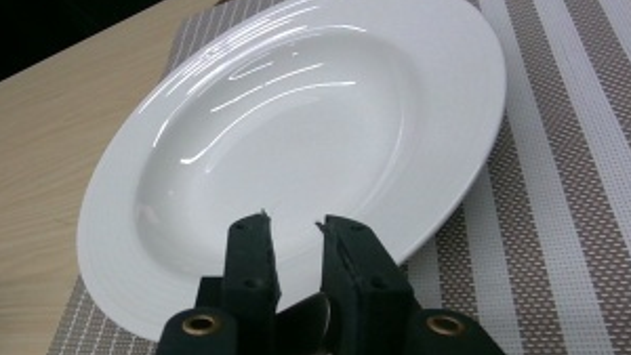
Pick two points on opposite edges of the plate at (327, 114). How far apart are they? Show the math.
Real size ≈ 20.5 cm
Edges: (78, 235), (503, 68)
Size in pixels = √((503 - 78)² + (235 - 68)²) = 457 px
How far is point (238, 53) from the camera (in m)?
0.275
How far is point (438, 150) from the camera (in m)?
0.163
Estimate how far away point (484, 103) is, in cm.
16.0
